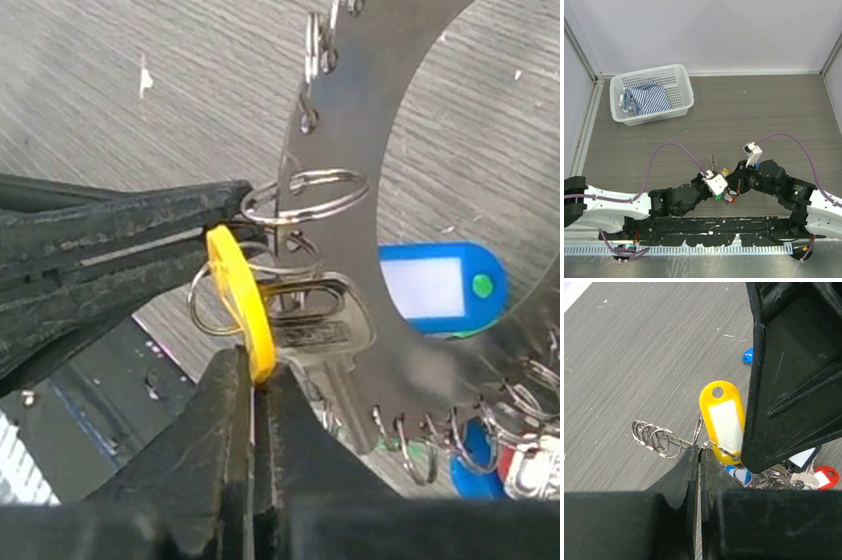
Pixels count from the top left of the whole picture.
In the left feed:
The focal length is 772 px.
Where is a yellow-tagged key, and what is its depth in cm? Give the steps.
Pixel: (241, 292)
Edges: (215, 228), (271, 375)
Span in pixels = sqrt((271 - 215)**2 + (375 - 228)**2) = 157 px
True span ~ 2.8 cm
Depth = focal length * true span / span in pixels = 772 * 2.8 / 157 = 13.8 cm
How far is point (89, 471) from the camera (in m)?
0.376
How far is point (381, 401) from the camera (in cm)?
17.7
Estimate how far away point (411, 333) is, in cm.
17.9
